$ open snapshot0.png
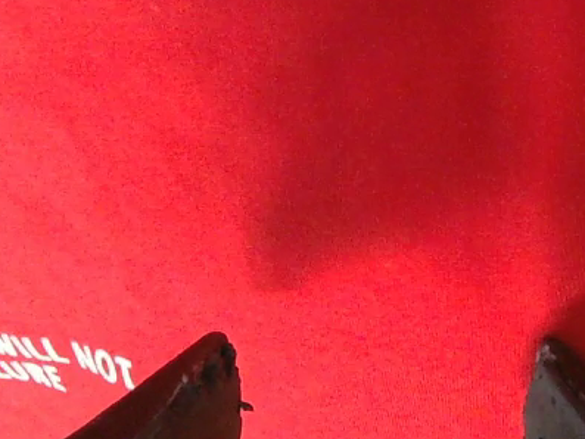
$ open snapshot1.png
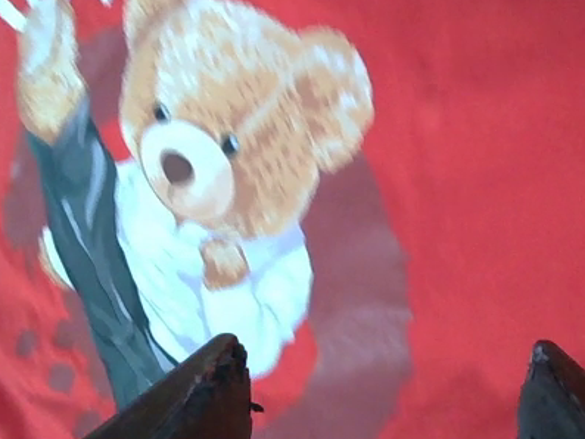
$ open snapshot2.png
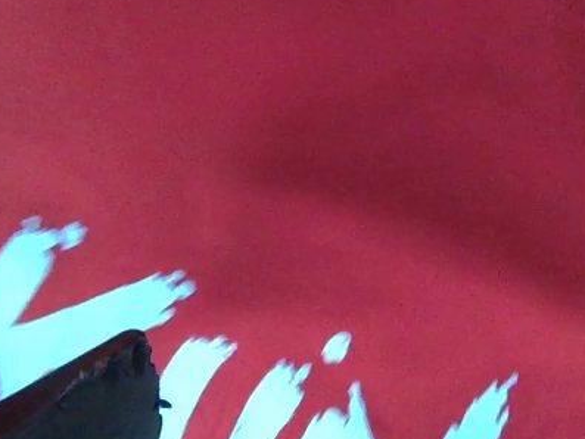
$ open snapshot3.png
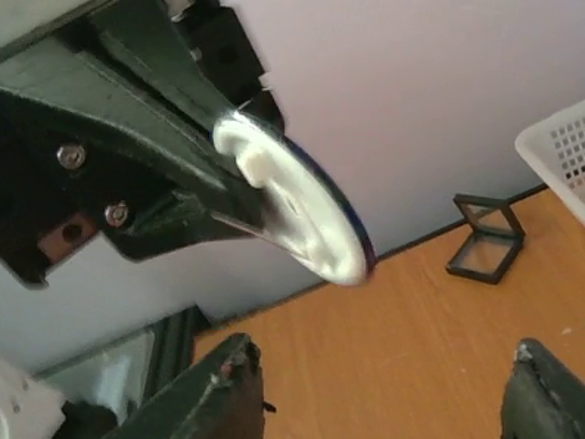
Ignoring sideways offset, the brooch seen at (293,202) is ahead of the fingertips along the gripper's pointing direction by 2 centimeters.
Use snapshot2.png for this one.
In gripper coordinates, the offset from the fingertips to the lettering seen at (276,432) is 2 centimeters to the left, 3 centimeters down and 1 centimeter forward.
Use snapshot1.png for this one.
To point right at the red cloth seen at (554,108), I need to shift 5 centimeters to the right and 1 centimeter up.
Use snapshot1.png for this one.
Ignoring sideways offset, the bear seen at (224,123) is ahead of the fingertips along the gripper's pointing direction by 15 centimeters.
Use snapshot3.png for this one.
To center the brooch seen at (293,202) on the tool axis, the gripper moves 2 centimeters to the left and 2 centimeters up.
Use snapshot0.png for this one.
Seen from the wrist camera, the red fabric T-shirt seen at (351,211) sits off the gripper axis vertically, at 3 centimeters up.
